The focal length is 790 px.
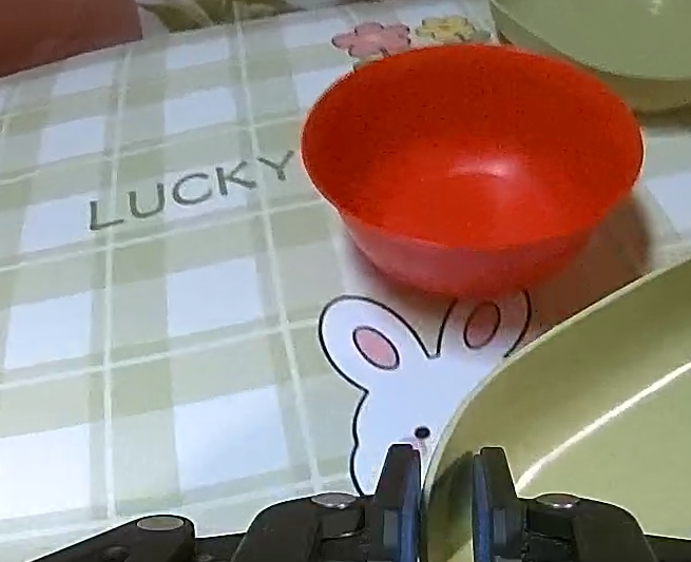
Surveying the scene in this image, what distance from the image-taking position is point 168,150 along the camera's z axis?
338mm

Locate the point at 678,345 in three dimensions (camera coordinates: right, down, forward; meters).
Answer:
(0.084, 0.017, 0.185)

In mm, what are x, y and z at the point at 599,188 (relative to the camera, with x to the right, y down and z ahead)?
(86, -32, 255)

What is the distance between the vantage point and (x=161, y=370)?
0.254m

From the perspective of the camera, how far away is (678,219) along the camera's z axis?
0.279 m

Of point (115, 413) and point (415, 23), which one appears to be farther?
point (415, 23)

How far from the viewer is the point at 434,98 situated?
289mm

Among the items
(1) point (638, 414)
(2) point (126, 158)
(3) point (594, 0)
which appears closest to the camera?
(1) point (638, 414)

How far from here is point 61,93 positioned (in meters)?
0.386

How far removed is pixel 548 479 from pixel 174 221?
0.189 metres

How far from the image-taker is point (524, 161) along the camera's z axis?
0.959 feet

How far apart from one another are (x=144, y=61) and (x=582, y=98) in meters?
0.239

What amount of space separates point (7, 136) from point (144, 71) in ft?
0.260

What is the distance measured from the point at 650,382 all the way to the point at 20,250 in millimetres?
243

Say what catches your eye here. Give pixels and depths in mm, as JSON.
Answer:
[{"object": "large red bowl", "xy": [474, 166], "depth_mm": 299}, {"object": "table", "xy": [54, 326], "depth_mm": 271}]

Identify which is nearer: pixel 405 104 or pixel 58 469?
pixel 58 469

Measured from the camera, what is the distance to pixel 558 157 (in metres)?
0.281

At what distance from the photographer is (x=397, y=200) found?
0.954 ft
